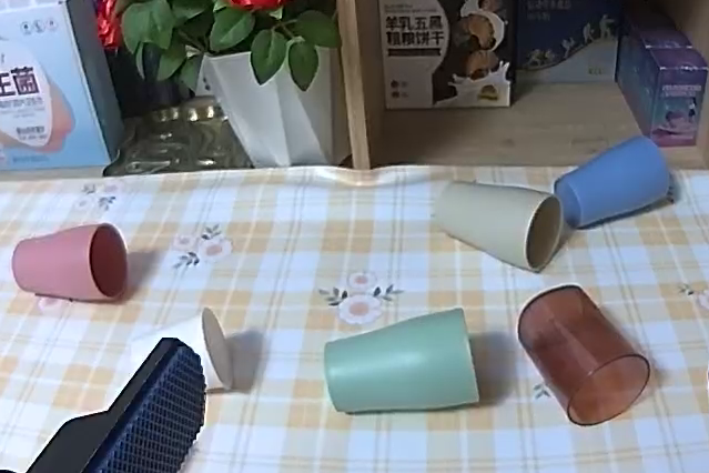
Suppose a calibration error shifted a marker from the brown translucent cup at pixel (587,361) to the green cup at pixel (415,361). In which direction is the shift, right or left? Left
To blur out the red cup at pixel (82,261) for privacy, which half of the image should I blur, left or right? Left
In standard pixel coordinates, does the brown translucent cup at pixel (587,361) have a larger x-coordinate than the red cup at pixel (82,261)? Yes
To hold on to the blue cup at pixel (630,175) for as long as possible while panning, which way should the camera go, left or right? Right
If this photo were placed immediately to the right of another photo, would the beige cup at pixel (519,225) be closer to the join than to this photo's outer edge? No
